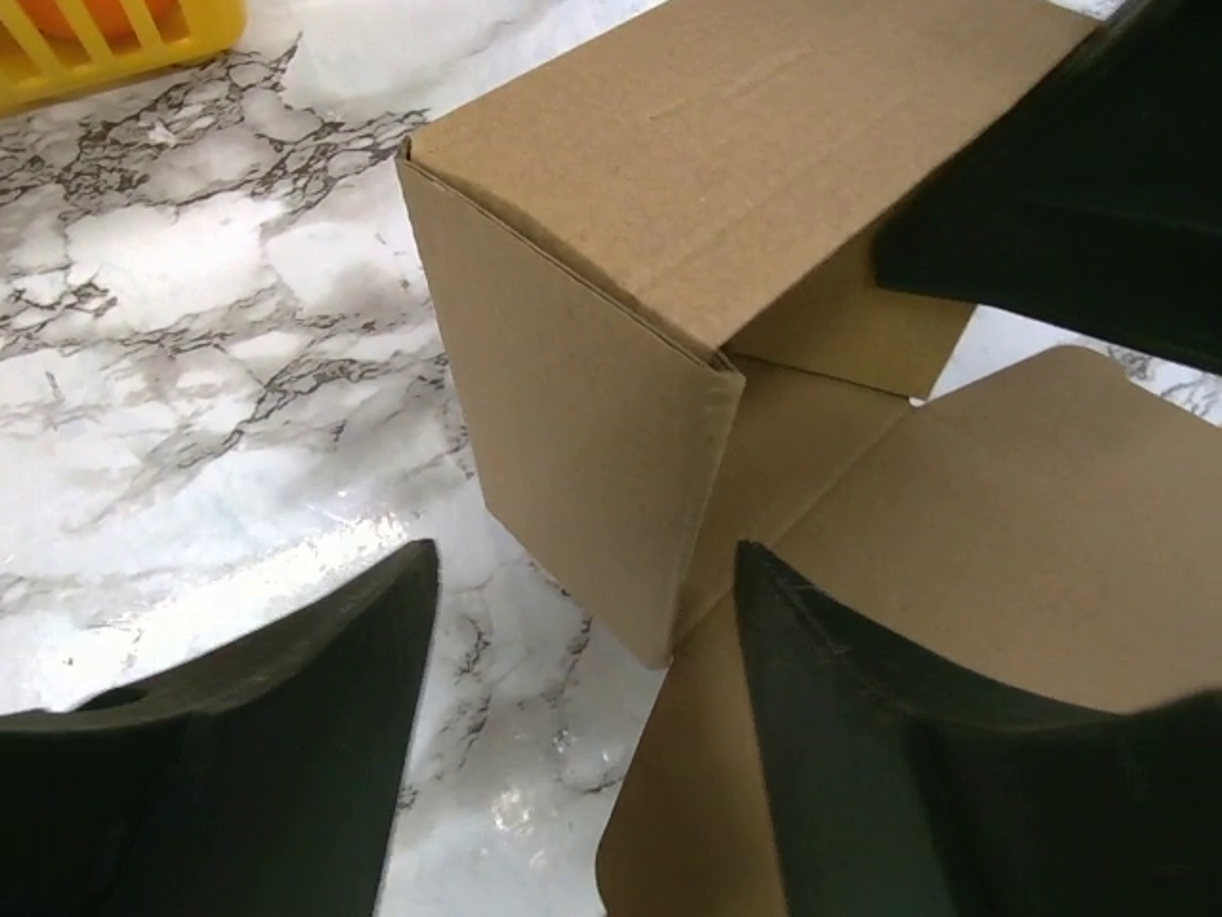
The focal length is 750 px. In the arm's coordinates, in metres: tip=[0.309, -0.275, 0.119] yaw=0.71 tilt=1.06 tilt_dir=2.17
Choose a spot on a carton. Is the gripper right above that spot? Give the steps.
Carton: pixel (690, 373)
Going straight down, the gripper lands at: (580, 563)
Error right in the picture ≈ 0.002 m
Error up in the picture ≈ 0.019 m
Picture right, in the arm's axes = (cos(yaw), sin(yaw)) = (cos(0.71), sin(0.71)) = (0.758, 0.652)
Picture up, in the arm's axes = (-sin(yaw), cos(yaw)) = (-0.652, 0.758)
Move = error right * picture right + error up * picture up = 0.002 * (0.758, 0.652) + 0.019 * (-0.652, 0.758) = (-0.011, 0.016) m
New position = tip + move = (0.309, -0.275) + (-0.011, 0.016) = (0.298, -0.259) m
Length of the move = sqrt((-0.011)^2 + 0.016^2) = 0.019 m
Lined up (within 0.02 m)? 0.019 < 0.02, so yes
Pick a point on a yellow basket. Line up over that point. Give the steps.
Yellow basket: pixel (44, 67)
Going straight down, the gripper lands at: (580, 563)
Error right in the picture ≈ -0.147 m
Error up in the picture ≈ 0.143 m
Picture right, in the arm's axes = (cos(yaw), sin(yaw)) = (cos(0.71), sin(0.71)) = (0.758, 0.652)
Picture up, in the arm's axes = (-sin(yaw), cos(yaw)) = (-0.652, 0.758)
Move = error right * picture right + error up * picture up = -0.147 * (0.758, 0.652) + 0.143 * (-0.652, 0.758) = (-0.205, 0.013) m
New position = tip + move = (0.309, -0.275) + (-0.205, 0.013) = (0.104, -0.262) m
Length of the move = sqrt((-0.205)^2 + 0.013^2) = 0.205 m
Lined up before the move (within 0.02 m)? 0.205 >= 0.02, so no
